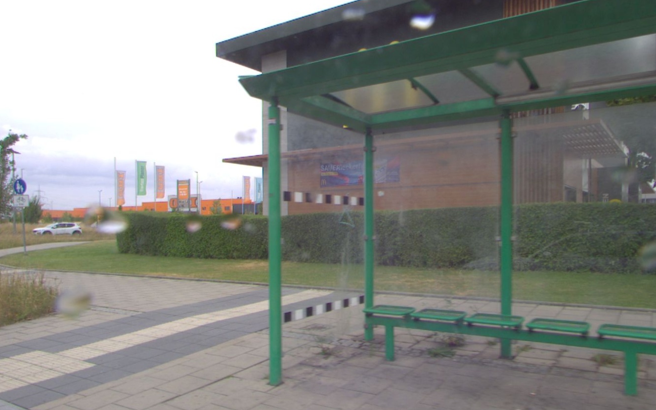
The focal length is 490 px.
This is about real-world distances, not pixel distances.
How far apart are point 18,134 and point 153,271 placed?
2068 centimetres

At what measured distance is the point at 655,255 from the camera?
31.8 feet

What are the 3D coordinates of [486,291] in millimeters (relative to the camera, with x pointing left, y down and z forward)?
(-2610, 1370, 7770)

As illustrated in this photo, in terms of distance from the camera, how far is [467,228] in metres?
11.0

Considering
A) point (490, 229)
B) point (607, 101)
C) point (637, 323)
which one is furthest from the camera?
point (490, 229)

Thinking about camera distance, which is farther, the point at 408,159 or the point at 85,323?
the point at 408,159

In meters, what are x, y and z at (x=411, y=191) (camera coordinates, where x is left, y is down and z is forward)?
(-3.26, -0.52, 18.68)

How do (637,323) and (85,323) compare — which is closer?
(637,323)

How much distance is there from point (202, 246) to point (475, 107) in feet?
44.7

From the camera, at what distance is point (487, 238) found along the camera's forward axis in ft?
35.3

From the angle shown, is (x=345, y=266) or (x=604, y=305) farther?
(x=345, y=266)

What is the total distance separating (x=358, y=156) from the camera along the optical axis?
20.3m

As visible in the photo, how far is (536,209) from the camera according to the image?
10107 millimetres

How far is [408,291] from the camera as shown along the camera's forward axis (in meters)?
8.16

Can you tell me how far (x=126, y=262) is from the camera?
15995 millimetres

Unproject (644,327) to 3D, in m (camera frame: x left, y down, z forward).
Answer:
(-3.62, 1.34, 5.24)

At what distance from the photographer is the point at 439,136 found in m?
4.81

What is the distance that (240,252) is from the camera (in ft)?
51.4

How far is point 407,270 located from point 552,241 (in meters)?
3.31

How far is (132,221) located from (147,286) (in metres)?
10.2

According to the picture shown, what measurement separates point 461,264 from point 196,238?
956 centimetres

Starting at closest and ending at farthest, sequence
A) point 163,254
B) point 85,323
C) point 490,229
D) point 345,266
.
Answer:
point 85,323 < point 490,229 < point 345,266 < point 163,254

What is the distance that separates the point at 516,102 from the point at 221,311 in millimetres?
5057
